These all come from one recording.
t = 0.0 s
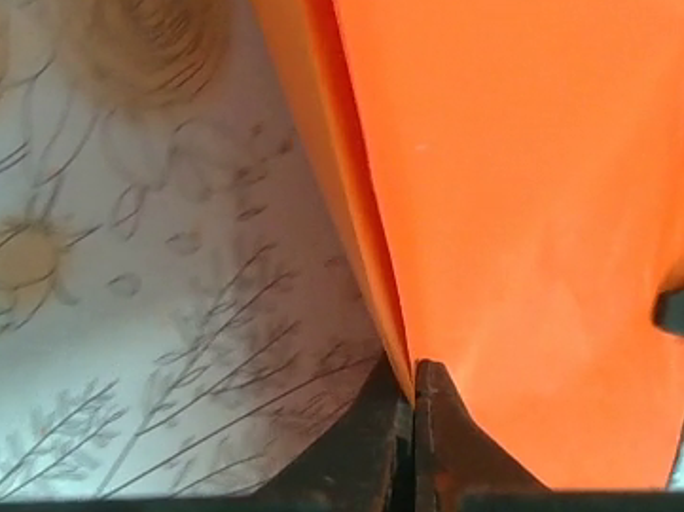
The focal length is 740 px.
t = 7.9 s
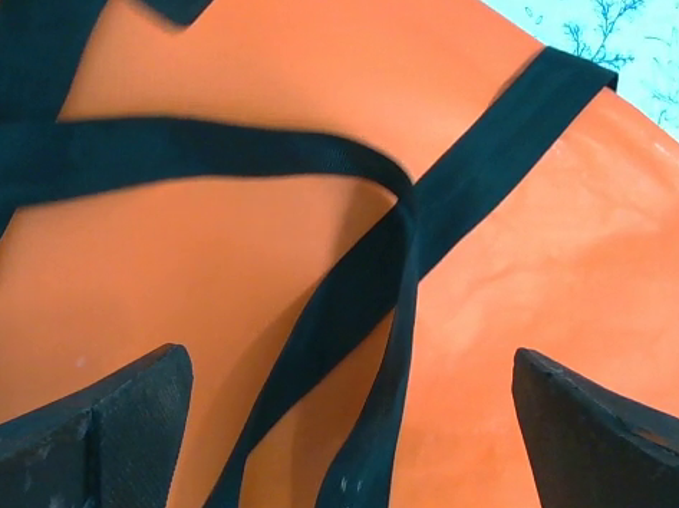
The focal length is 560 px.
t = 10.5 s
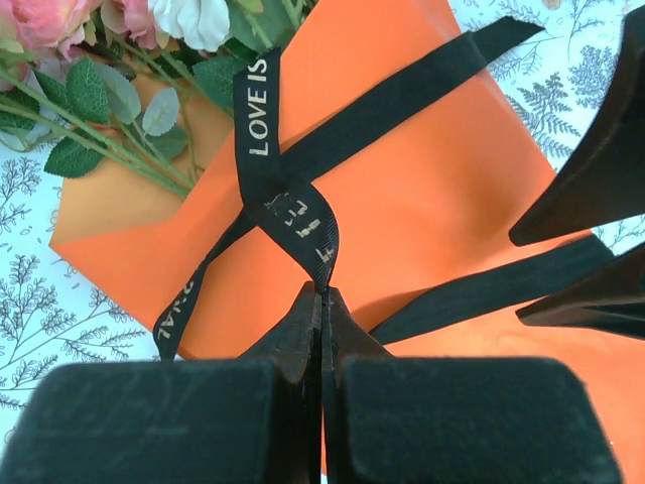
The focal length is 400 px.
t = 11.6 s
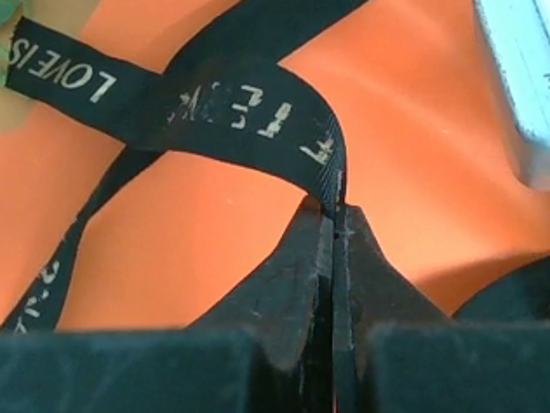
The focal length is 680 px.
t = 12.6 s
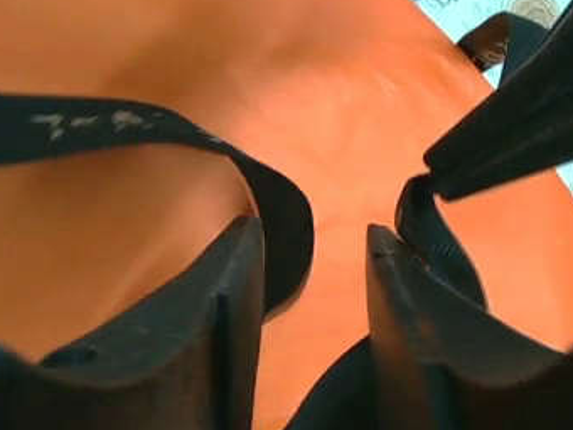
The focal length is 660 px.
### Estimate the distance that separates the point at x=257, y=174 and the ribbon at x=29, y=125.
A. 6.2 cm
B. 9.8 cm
A

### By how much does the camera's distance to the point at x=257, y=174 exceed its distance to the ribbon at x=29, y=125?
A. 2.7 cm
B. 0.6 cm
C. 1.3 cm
A

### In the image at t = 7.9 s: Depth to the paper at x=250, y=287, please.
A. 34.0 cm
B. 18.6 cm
B

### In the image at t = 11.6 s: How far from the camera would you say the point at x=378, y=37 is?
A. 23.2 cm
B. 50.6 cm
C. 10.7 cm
A

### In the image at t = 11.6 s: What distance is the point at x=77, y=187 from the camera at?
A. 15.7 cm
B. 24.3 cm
B

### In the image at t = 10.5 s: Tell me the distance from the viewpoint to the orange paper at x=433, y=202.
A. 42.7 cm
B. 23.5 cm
B

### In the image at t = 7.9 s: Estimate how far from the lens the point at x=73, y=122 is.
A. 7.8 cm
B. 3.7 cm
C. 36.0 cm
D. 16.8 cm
D

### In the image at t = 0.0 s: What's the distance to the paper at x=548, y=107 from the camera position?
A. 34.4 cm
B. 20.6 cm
B

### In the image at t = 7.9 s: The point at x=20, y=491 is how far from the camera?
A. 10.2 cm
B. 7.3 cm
B

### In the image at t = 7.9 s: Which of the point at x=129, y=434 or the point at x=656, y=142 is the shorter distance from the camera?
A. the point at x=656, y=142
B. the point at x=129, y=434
B

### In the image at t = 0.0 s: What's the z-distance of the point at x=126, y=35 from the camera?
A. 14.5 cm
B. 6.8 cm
A

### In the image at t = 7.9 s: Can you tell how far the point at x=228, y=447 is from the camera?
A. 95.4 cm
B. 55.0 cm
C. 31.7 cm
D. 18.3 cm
D

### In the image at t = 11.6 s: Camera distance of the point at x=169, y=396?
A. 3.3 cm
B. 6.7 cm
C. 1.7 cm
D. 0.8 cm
A

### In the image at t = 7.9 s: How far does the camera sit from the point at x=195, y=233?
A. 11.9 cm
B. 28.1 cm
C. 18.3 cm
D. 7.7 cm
C

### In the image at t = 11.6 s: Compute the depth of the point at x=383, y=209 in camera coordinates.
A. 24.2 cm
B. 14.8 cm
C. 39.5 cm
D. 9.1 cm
A

